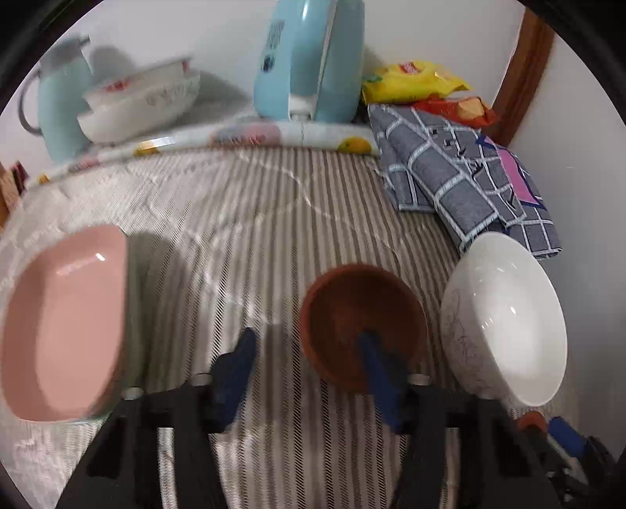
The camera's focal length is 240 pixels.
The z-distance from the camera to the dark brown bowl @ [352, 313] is 0.142 m.
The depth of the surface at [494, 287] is 0.143 m.
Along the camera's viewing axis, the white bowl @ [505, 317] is 0.139 m out.
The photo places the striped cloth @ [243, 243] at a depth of 0.174 m.
